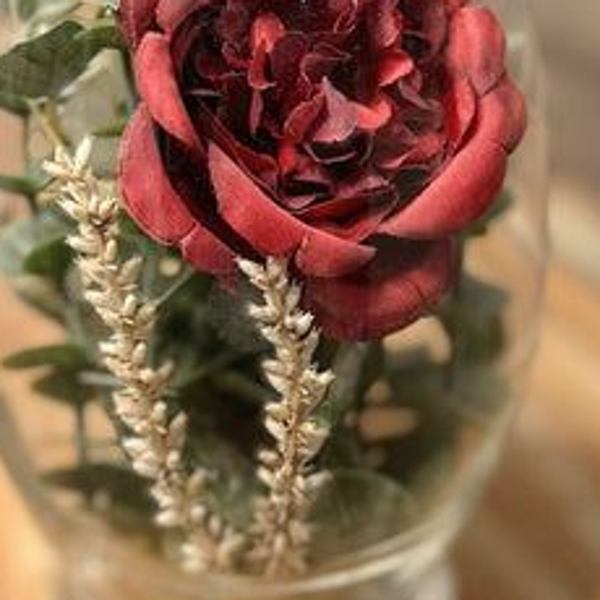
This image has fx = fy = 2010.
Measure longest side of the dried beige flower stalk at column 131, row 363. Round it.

Roughly 0.07 m.

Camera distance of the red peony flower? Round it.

0.32 m or so.

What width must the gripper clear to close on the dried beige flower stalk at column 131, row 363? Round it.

Around 0.01 m, I'd say.

